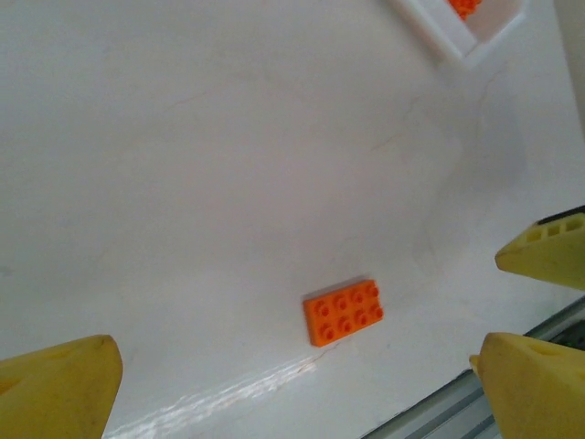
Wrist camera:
the plate near column 494, row 25 observed depth:
343 millimetres
point column 433, row 125 observed depth:
359 millimetres
point column 252, row 363 observed depth:
224 millimetres
point column 107, row 390 observed depth:
89 millimetres
point column 377, row 234 observed depth:
297 millimetres
point column 131, row 113 observed depth:
206 millimetres
